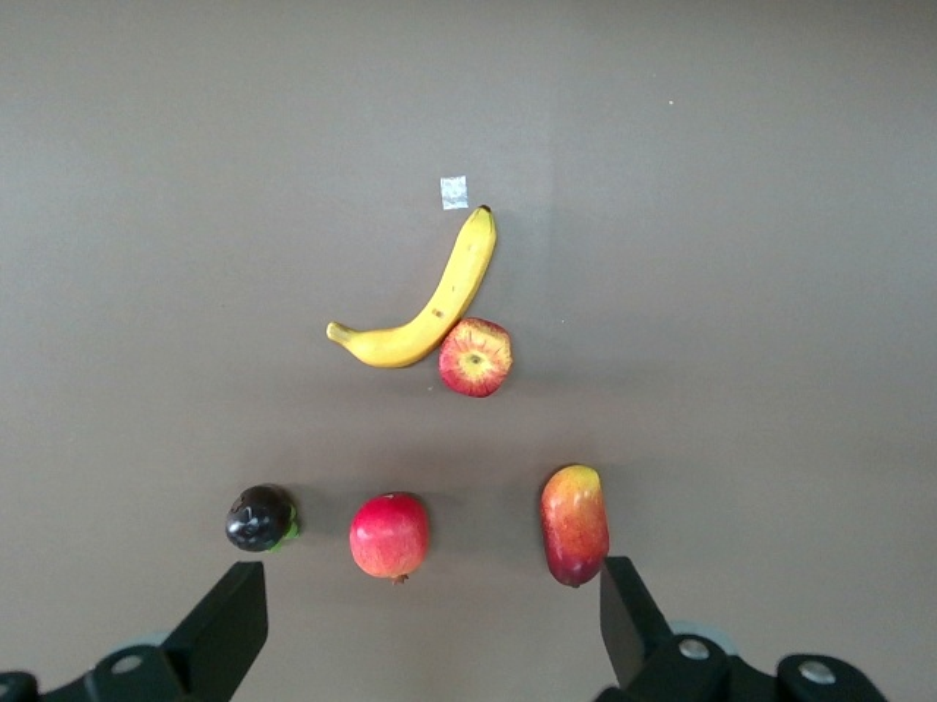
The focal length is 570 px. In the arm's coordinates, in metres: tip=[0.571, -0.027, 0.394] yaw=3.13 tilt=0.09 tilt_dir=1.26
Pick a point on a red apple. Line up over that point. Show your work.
Red apple: pixel (476, 359)
Going straight down, the gripper lands at: (471, 361)
Gap right in the image ≈ 0.004 m
Gap up in the image ≈ 0.002 m
Image right, in the arm's axes = (cos(yaw), sin(yaw)) = (cos(3.13), sin(3.13)) = (-1.000, 0.012)
Image up, in the arm's axes = (-sin(yaw), cos(yaw)) = (-0.012, -1.000)
Move = gap right × image right + gap up × image up = 0.004 × (-1.000, 0.012) + 0.002 × (-0.012, -1.000) = (-0.004, -0.002) m
Target = tip + move = (0.571, -0.027) + (-0.004, -0.002) = (0.567, -0.029) m
Length of the move = √((-0.004)² + (-0.002)²) = 0.004 m
Lined up before the move (within 0.02 m)? 0.004 < 0.02, so yes
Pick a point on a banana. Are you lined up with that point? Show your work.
Banana: pixel (396, 347)
Going straight down, the gripper lands at: (471, 361)
Gap right in the image ≈ -0.071 m
Gap up in the image ≈ 0.009 m
Image right, in the arm's axes = (cos(yaw), sin(yaw)) = (cos(3.13), sin(3.13)) = (-1.000, 0.012)
Image up, in the arm's axes = (-sin(yaw), cos(yaw)) = (-0.012, -1.000)
Move = gap right × image right + gap up × image up = -0.071 × (-1.000, 0.012) + 0.009 × (-0.012, -1.000) = (0.071, -0.010) m
Target = tip + move = (0.571, -0.027) + (0.071, -0.010) = (0.642, -0.037) m
Length of the move = √(0.071² + (-0.010)²) = 0.072 m
Lined up (within 0.02 m)? 0.072 ≥ 0.02, so no
